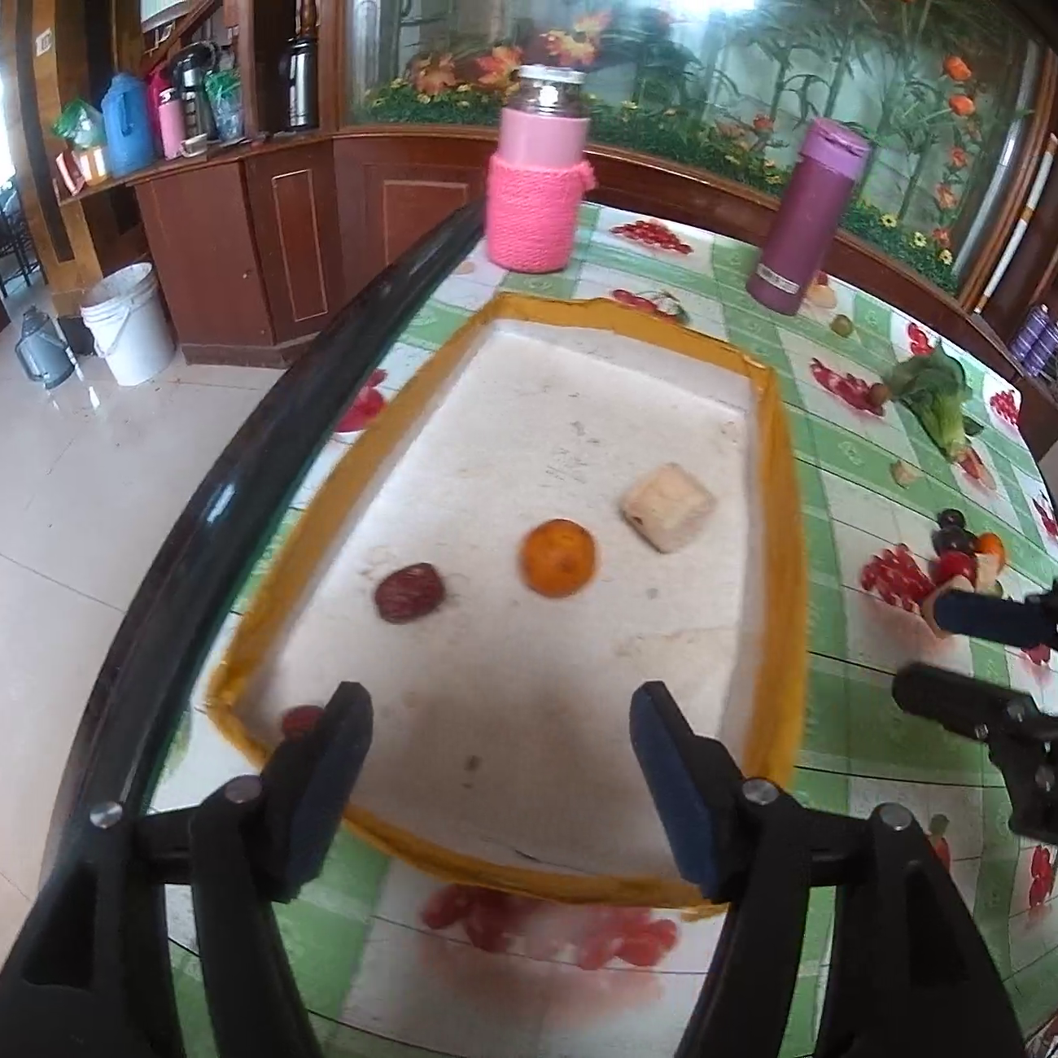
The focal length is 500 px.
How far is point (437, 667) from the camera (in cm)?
19.1
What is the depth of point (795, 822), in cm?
6.3
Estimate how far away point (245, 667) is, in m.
0.157
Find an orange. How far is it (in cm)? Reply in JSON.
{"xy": [557, 553], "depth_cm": 19.4}
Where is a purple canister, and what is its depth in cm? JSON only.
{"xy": [806, 229], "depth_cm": 32.4}
